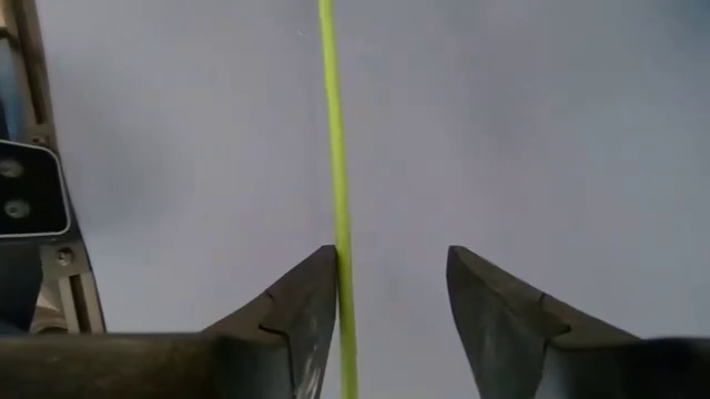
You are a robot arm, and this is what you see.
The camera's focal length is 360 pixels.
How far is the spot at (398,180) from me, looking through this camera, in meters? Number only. 0.168
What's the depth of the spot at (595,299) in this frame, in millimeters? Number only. 156
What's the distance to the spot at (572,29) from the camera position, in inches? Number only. 6.4
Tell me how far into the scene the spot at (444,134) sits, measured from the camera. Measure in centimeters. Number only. 16.7
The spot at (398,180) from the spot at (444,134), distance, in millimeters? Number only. 30
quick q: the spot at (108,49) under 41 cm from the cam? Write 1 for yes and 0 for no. 1
